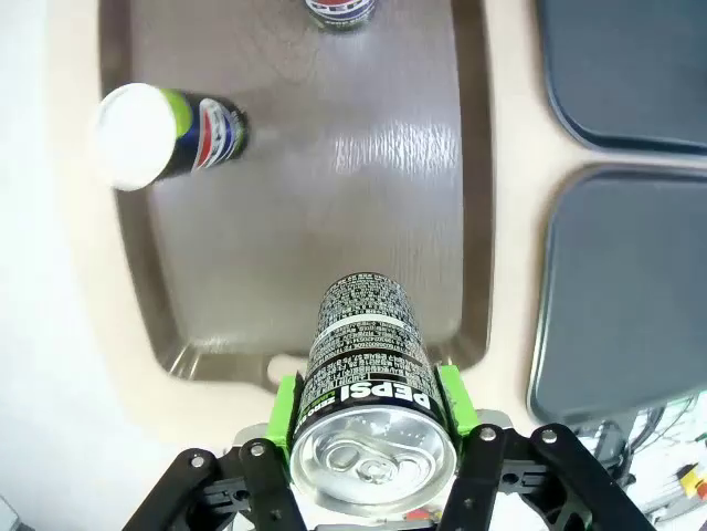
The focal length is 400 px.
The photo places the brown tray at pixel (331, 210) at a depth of 11.7 inches.
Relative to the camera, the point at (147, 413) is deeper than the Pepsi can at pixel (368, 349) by 9.1 inches.
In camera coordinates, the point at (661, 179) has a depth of 10.8 inches.
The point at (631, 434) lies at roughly 22.0 inches from the camera.
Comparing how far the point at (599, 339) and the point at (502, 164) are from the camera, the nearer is the point at (502, 164).
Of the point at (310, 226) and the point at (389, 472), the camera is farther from the point at (310, 226).
